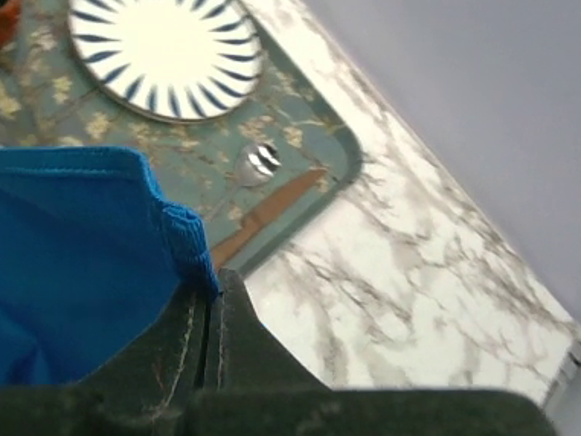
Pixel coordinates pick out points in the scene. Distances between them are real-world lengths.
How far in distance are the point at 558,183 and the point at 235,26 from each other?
0.390 metres

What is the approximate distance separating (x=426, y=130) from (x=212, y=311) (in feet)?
2.166

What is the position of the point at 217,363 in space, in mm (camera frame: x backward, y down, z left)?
(-88, 21, 11)

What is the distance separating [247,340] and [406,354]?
538 mm

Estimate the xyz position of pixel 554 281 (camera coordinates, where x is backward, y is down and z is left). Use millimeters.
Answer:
(-745, 76, -314)

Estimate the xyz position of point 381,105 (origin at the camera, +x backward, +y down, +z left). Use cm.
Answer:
(-72.8, -13.5, -10.8)

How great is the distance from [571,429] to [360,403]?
2.467 feet

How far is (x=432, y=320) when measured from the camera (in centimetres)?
64.0

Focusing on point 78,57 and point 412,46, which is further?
point 412,46

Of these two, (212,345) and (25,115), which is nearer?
(212,345)

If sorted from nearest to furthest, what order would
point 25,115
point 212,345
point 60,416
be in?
point 60,416, point 212,345, point 25,115

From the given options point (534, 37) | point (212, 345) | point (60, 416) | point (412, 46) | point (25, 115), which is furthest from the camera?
point (412, 46)

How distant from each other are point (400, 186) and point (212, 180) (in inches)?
9.14

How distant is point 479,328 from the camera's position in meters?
0.666

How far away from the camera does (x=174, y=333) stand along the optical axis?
10.0 cm

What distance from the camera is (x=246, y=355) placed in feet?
0.296

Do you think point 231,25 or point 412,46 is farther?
point 412,46

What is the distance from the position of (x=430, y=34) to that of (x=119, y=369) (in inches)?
25.52

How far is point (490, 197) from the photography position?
0.736 metres

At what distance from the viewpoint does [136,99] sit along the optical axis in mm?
547

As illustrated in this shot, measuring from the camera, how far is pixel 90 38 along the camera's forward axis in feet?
1.799

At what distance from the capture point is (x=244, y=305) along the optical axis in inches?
4.62

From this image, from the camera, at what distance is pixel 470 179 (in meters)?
0.737
